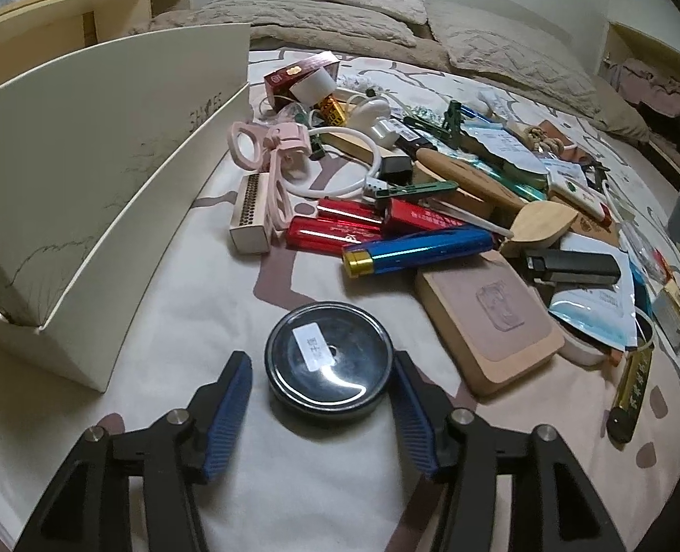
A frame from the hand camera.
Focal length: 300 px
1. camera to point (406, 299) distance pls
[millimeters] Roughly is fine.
about 148 millimeters
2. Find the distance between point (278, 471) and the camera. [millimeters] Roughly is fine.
about 87 millimeters
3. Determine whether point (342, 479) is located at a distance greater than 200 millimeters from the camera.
nope
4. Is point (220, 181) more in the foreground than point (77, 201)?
nope
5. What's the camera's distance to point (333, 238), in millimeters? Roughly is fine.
about 165 millimeters
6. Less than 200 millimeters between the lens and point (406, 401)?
yep
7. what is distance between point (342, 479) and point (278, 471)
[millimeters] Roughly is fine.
about 23 millimeters
